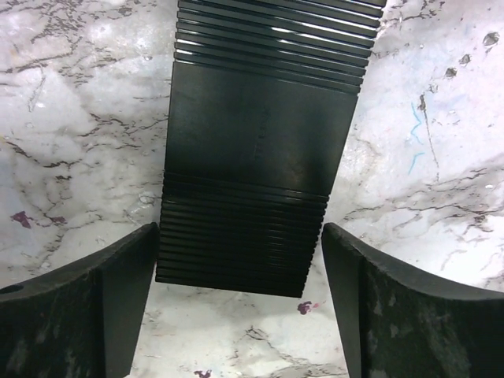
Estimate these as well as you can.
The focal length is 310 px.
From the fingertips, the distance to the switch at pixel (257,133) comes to 6 centimeters.
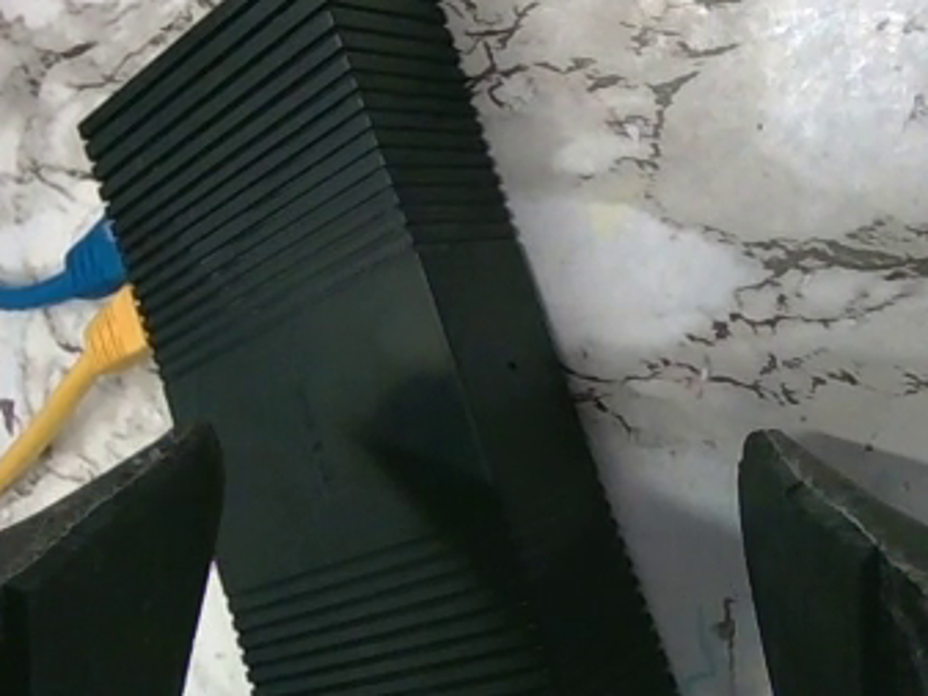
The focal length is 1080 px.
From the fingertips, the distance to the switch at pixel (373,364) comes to 2 centimeters.
